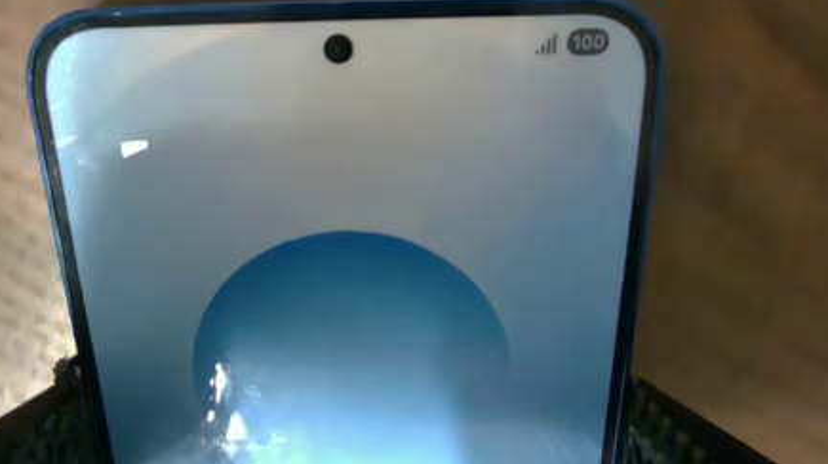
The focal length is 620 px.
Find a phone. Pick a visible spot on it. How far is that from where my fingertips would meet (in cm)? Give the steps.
Where the fingertips would meet: pixel (350, 417), depth ≈ 9.5 cm
Phone: pixel (349, 172), depth ≈ 7.9 cm
Forward = object depth - fingertip depth = 7.9 - 9.5 = -1.6 cm
Right of the fingertips ≈ 0.0 cm
Down from the fingertips ≈ -3.7 cm
Straight-line distance = √(forward² + right² + down²) = √((-1.6)² + 0.0² + (-3.7)²) = 4.0 cm
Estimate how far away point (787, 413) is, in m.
0.095
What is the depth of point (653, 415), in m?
0.084
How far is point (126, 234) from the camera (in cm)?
8.4
